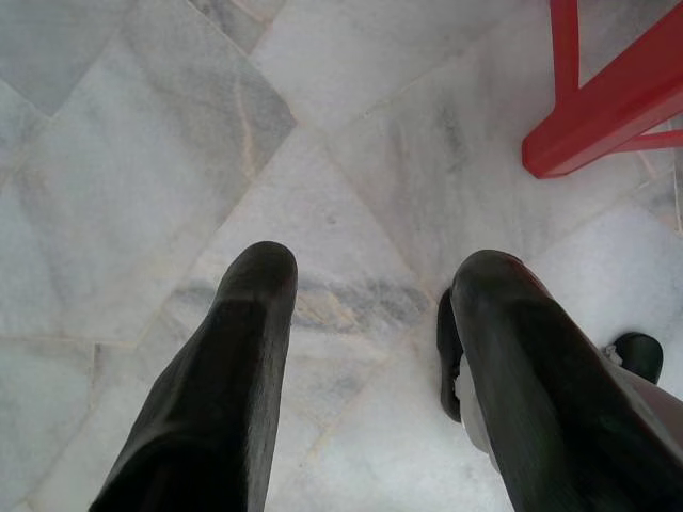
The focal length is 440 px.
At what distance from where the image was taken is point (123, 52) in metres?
0.696

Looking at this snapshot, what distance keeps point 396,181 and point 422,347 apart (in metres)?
0.252

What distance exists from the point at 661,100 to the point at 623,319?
0.354 m

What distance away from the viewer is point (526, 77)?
0.635 meters

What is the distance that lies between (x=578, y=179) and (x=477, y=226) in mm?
162

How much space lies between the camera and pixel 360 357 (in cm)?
65.6

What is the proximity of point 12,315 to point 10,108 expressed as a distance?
1.143 ft

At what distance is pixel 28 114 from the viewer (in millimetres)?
717

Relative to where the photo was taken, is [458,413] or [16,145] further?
[16,145]

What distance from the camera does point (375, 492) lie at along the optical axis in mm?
657

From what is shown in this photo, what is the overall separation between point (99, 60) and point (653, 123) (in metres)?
0.788

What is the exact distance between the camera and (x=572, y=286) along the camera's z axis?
0.632 m

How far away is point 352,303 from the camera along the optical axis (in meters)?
0.656

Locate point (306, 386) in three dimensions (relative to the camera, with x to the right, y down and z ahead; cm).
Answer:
(-6.1, 20.0, 66.2)

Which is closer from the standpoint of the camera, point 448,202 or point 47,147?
point 448,202

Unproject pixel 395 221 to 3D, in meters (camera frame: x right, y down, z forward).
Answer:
(0.074, -0.053, 0.651)

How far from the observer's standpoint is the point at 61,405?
0.705 m

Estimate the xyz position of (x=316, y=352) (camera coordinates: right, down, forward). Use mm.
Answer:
(-46, 147, 661)

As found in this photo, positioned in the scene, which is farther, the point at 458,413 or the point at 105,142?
the point at 105,142

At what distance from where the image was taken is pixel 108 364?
698 mm

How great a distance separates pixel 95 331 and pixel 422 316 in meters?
0.527
